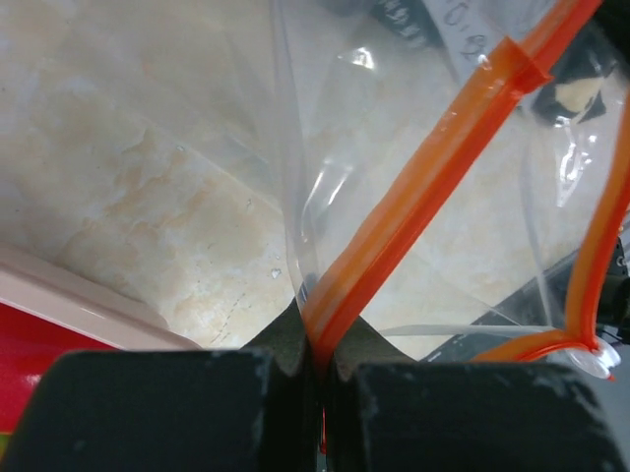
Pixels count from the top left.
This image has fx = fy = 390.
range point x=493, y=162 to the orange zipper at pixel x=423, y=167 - 38.8 cm
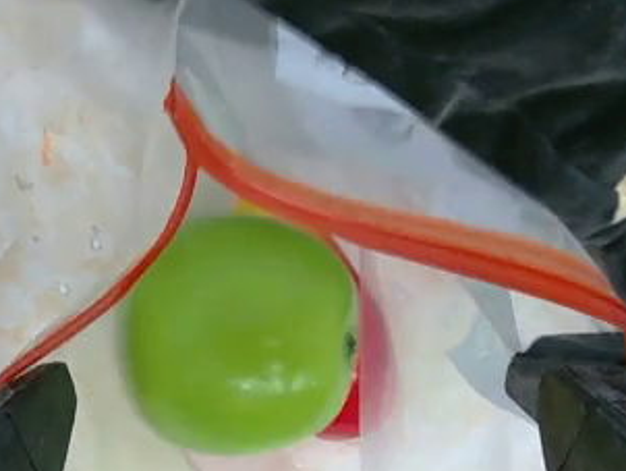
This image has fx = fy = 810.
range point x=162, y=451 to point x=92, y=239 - 9.8 cm
